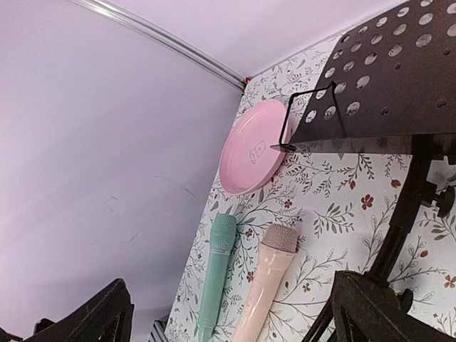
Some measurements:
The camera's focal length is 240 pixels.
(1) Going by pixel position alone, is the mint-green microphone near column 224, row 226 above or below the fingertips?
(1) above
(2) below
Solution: (1) above
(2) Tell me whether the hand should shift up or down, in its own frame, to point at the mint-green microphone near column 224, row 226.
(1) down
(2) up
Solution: (1) down
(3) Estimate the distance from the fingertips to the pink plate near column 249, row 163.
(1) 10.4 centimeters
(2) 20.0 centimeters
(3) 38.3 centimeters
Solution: (3) 38.3 centimeters
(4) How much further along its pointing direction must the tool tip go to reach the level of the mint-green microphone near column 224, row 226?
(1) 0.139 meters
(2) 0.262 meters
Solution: (2) 0.262 meters
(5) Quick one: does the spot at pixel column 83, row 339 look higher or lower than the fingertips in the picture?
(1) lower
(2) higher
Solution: (1) lower
